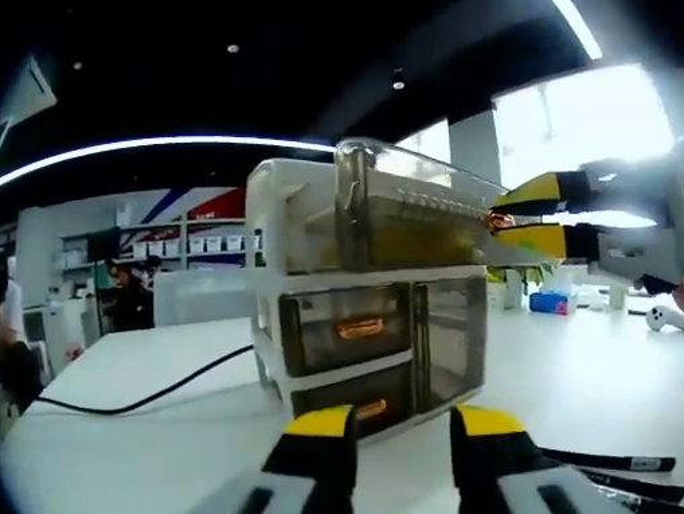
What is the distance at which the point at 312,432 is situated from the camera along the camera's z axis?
8.3 cm

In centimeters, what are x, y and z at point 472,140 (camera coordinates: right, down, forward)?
(129.3, -125.8, 256.0)

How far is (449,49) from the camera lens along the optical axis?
1904mm

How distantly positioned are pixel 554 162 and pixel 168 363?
2.671 metres

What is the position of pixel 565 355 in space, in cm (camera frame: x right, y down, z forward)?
(35.4, 15.3, 32.9)

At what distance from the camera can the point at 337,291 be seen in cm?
20.5

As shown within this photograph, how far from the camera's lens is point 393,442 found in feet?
0.681

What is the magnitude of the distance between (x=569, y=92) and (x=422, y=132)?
1960mm

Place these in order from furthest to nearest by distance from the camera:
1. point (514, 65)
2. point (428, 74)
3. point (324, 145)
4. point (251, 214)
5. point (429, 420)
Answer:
point (324, 145) > point (428, 74) > point (514, 65) > point (251, 214) > point (429, 420)

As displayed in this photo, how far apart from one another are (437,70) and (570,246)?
291.5 centimetres

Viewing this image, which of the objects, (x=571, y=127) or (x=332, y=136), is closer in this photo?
(x=571, y=127)

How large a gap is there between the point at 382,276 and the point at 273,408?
7.86 inches

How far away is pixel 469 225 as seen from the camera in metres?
0.164

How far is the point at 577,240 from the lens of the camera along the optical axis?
0.399 ft

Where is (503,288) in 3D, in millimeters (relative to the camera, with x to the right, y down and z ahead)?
(481, 88, 748)

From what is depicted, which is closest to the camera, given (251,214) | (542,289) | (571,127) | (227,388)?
(251,214)

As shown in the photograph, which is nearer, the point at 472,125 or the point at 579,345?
the point at 579,345

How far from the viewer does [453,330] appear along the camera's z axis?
26.1cm

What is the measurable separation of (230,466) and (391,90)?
331.7 cm

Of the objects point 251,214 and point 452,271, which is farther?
point 251,214

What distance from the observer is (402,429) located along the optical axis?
22.3 cm

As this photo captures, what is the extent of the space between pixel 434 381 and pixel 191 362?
423 mm

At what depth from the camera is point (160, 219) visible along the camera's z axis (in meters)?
4.268
